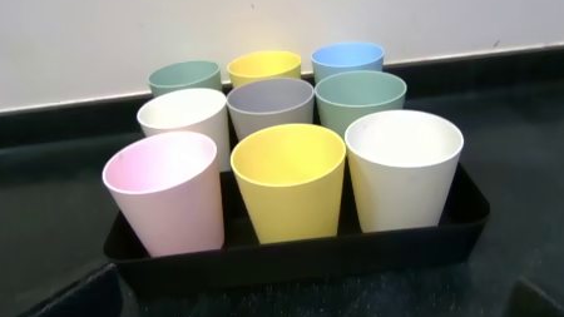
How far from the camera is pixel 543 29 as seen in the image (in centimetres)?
47.3

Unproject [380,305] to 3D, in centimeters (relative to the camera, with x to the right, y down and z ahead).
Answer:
(6.5, 9.7, 26.3)

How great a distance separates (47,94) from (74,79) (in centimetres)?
4.2

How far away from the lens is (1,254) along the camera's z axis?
35.1cm

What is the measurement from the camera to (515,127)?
1.380 ft

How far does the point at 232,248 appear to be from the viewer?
263 mm

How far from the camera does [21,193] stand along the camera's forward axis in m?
0.43

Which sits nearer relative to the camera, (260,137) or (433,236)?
(433,236)

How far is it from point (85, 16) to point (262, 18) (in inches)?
7.52

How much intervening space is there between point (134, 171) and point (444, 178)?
211mm

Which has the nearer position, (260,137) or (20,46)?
(260,137)

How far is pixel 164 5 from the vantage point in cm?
44.3

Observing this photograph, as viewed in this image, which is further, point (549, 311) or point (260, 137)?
point (260, 137)

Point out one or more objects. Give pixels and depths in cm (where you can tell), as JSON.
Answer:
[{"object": "white cup", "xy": [405, 168], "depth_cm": 24.0}, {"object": "pink cup", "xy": [166, 191], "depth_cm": 25.0}, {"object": "yellow cup", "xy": [288, 181]}]

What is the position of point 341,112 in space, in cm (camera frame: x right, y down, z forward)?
(4.8, -3.7, 32.4)

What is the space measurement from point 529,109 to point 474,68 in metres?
0.08

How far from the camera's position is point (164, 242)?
0.28 m

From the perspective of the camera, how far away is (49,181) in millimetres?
443
